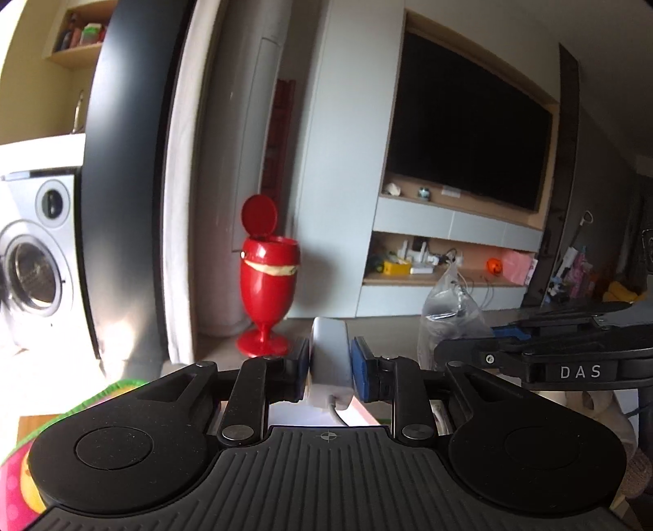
Find the depth of point (512, 187).
(1) 1.0 metres (2) 0.2 metres (3) 0.5 metres (4) 2.0 metres

4

Point (377, 74) is less than 3.1 metres from camera, true?
(1) Yes (2) No

1

From where this photo was taken, how far away is point (460, 186)?
(1) 4.2 metres (2) 2.8 metres (3) 1.9 metres (4) 1.3 metres

3

So which is further, point (332, 165) or point (511, 254)?
(1) point (511, 254) (2) point (332, 165)

1

Between point (125, 212) and point (487, 219), which is nearer the lens?
(1) point (125, 212) (2) point (487, 219)

1

